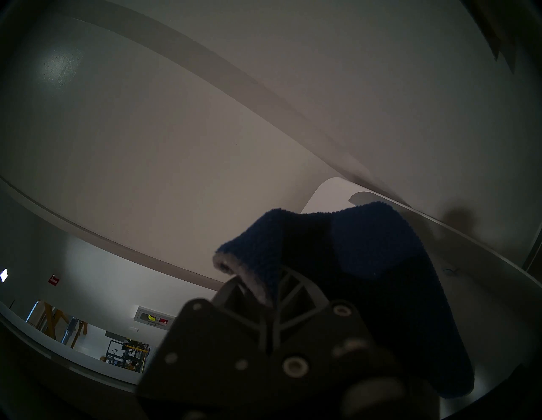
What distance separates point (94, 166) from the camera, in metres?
0.401
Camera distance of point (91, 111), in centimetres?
35.8
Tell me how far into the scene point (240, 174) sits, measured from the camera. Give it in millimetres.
483
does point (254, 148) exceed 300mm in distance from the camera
yes
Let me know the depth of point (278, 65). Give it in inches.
6.4
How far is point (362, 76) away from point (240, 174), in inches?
13.7
